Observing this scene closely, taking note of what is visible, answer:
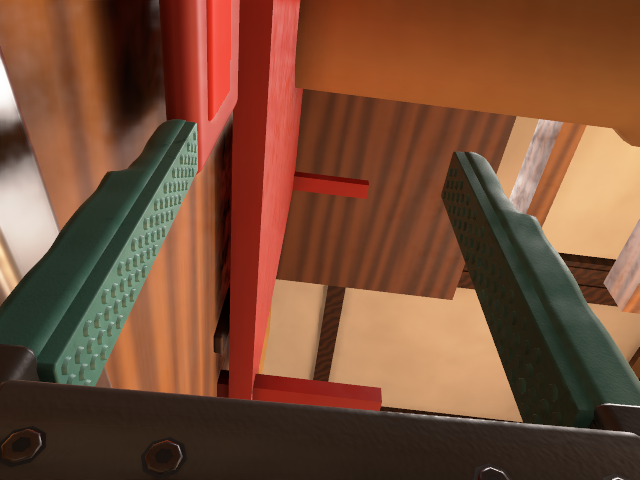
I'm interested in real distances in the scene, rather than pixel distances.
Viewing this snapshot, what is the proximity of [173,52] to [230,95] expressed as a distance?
74 mm

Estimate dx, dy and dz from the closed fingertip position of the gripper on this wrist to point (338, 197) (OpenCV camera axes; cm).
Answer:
(4.2, -7.4, 104.1)

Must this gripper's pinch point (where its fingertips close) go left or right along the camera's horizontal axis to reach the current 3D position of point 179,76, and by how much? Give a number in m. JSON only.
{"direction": "left", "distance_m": 0.052}

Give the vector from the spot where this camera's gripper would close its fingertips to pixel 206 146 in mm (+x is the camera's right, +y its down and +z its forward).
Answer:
(-49, -13, 47)

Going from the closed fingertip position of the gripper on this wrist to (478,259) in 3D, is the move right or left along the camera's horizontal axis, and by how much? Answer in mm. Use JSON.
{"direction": "right", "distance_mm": 39}

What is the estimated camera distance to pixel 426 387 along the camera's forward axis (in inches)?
94.13

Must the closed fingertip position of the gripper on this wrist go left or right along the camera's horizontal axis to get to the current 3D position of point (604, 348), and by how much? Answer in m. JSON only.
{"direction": "right", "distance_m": 0.051}

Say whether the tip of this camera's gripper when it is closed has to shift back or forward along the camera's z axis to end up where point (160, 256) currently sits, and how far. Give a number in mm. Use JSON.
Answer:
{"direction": "forward", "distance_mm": 120}

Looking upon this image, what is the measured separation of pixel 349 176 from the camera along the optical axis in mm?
1174

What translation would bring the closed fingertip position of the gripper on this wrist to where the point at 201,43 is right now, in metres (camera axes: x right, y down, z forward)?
(-0.044, -0.045, 0.018)

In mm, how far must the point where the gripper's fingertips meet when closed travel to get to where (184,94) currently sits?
63

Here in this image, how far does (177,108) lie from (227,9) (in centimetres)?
5.3

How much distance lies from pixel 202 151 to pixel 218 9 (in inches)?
2.14

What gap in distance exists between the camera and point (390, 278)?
4.393ft

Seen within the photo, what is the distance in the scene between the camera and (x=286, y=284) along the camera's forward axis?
6.803 feet

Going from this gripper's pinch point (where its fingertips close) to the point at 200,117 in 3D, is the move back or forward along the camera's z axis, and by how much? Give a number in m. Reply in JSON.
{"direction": "forward", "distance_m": 0.032}

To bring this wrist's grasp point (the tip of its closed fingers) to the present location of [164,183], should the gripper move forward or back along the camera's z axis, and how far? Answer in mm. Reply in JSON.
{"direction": "back", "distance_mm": 38}

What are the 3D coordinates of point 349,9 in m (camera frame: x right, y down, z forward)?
(0.033, -0.260, 0.578)

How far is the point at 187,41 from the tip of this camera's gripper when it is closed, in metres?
0.065

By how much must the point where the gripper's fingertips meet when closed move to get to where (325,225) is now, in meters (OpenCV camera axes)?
(0.012, -0.010, 1.088)
